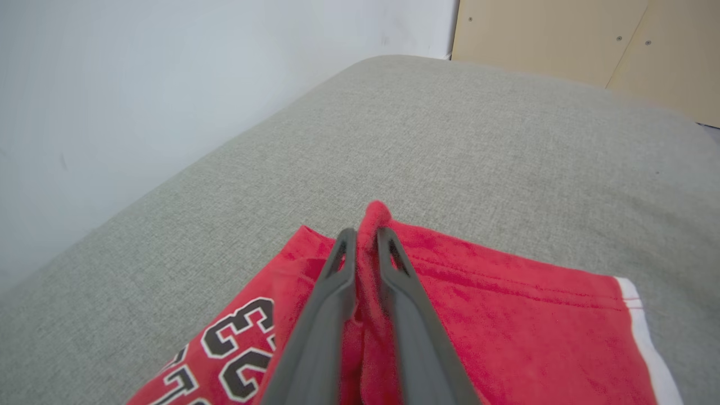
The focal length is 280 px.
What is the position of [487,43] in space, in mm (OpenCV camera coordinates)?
(537, -627, 1126)

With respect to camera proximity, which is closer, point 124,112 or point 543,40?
point 124,112

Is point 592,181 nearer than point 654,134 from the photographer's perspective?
Yes

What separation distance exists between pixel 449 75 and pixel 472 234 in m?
0.284

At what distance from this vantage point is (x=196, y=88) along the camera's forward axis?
378 millimetres

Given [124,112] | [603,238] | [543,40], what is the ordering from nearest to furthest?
[603,238]
[124,112]
[543,40]

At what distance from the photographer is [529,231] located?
0.535 feet

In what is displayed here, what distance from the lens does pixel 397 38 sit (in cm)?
78.5

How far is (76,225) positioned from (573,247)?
481 millimetres

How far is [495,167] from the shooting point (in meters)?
0.210

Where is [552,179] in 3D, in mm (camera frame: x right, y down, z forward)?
(140, -11, 197)

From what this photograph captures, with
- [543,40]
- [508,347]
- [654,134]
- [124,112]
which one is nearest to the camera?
[508,347]

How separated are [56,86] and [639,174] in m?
0.534

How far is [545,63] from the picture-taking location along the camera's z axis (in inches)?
41.48

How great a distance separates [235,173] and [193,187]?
0.116 feet

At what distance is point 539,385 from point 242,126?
483 mm

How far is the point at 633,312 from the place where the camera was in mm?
120

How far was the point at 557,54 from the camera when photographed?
102.0 cm

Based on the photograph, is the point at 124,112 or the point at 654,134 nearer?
the point at 654,134

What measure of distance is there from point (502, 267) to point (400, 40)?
0.826 meters

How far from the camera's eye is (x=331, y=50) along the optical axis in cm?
57.6

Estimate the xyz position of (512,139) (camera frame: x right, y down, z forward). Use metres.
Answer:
(0.135, -0.048, 0.239)

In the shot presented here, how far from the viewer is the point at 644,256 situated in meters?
0.151
